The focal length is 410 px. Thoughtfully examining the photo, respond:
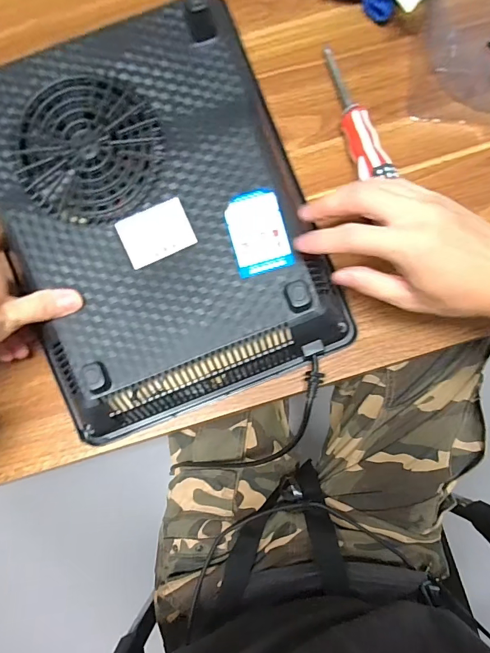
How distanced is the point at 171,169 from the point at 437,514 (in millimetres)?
488

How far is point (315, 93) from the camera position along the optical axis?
0.462m

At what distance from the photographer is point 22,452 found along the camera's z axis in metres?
0.389

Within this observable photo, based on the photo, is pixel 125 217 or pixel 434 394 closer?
pixel 125 217

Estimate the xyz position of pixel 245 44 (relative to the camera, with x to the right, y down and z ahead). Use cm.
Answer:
(0.5, -25.3, 47.7)

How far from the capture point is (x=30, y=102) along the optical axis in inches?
16.14

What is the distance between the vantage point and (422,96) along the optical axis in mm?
456

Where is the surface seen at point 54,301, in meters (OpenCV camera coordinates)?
(-0.148, -0.011, 0.350)

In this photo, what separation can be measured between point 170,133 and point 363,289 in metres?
0.210

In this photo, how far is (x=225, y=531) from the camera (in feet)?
1.532

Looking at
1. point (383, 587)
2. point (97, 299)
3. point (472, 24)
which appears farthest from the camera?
point (472, 24)

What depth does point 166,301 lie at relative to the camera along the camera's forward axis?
0.359 m

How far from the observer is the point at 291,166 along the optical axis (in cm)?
43.9

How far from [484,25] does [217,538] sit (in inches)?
23.94

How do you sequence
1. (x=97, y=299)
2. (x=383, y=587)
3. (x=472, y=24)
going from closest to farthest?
1. (x=97, y=299)
2. (x=383, y=587)
3. (x=472, y=24)

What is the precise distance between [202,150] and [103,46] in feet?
0.420

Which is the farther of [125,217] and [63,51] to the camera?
[63,51]

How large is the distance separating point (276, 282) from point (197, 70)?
201mm

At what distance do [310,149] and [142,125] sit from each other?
0.507ft

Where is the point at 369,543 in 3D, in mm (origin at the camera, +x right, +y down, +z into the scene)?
(158, 277, 450)

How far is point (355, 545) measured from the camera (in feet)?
1.468

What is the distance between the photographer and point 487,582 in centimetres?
45.8
